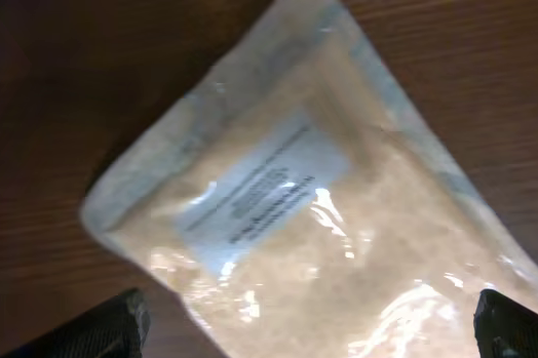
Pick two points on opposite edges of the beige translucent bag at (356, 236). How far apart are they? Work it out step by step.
True size ≈ 13.9 cm
Opposite edges: (219, 344), (453, 161)
Size in the image = √((453 − 219)² + (344 − 161)²) = 297 px
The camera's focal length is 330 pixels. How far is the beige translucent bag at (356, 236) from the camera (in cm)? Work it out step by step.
Distance from the camera = focal length × true size ÷ size in the image = 330 × 13.9 ÷ 297 = 15.4 cm
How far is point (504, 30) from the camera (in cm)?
14.3
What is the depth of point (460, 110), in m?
0.149
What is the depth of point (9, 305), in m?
0.175
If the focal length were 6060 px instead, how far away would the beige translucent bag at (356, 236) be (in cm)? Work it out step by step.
Distance from the camera = focal length × true size ÷ size in the image = 6060 × 13.9 ÷ 297 = 283.6 cm
